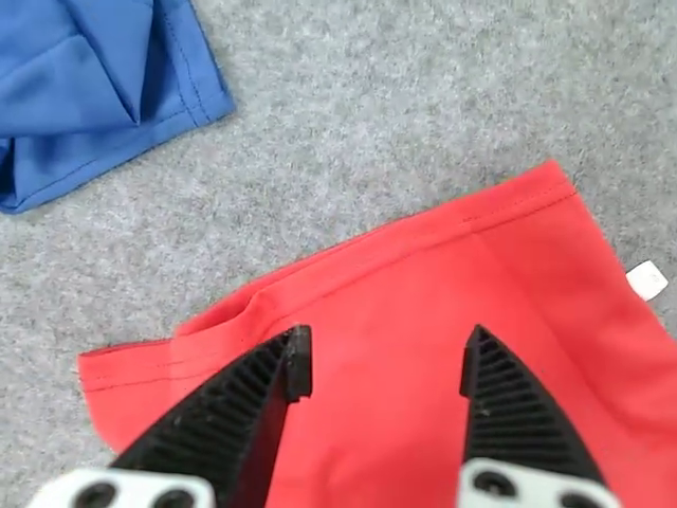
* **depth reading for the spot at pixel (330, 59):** 212 millimetres
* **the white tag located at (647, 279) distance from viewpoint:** 239 millimetres
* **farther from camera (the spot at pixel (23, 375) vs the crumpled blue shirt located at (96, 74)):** the spot at pixel (23, 375)
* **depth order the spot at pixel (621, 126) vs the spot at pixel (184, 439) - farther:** the spot at pixel (621, 126)
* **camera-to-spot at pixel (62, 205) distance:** 220 millimetres
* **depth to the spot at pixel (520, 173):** 226 millimetres
